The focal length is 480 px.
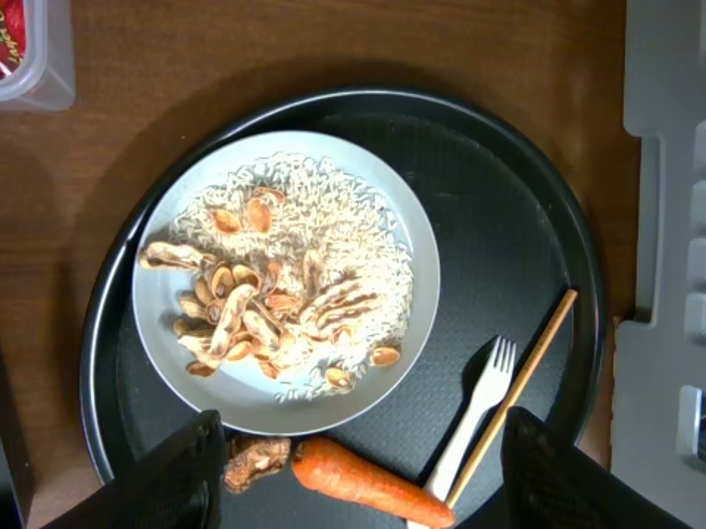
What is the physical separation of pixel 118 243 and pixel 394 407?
0.21 metres

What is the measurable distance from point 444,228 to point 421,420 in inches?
5.62

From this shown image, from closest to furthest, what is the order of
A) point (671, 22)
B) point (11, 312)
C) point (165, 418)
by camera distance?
point (11, 312), point (165, 418), point (671, 22)

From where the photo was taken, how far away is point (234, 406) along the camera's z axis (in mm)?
298

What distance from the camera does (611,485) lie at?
0.204 feet

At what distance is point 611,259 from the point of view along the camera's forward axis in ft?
1.27

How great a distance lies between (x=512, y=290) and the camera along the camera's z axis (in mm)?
359

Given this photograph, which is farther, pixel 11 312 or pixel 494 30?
pixel 494 30

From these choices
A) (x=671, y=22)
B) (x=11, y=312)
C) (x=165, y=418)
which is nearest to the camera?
(x=11, y=312)

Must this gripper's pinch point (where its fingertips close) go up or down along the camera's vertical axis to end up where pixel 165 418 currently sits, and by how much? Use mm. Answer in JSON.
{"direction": "down", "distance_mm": 61}

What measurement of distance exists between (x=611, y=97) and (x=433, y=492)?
33.4 cm

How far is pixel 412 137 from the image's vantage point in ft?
1.05

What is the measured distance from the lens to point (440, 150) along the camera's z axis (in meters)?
0.33

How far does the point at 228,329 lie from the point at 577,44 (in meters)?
0.32

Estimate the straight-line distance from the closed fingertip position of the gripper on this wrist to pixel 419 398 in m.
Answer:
0.27

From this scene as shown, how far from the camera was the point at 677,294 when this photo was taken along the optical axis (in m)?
0.34

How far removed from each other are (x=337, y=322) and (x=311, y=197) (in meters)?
0.08

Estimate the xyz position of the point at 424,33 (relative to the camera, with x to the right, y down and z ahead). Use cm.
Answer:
(4.8, -15.5, 31.7)

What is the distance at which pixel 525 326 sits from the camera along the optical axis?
366 millimetres

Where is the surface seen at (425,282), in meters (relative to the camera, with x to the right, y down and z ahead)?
(0.049, 0.012, 0.321)

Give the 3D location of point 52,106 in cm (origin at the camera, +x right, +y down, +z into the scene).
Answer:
(-15.4, -8.1, 24.7)

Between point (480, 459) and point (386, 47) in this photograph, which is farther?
point (480, 459)

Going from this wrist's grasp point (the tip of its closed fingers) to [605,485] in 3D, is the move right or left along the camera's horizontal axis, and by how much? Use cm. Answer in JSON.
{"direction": "right", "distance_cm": 3.2}

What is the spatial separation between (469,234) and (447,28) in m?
0.14

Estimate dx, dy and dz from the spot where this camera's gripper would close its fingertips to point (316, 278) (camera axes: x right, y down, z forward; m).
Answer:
(-0.023, -0.026, 0.190)

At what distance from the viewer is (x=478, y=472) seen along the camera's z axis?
14.66 inches

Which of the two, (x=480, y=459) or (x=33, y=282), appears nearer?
(x=33, y=282)
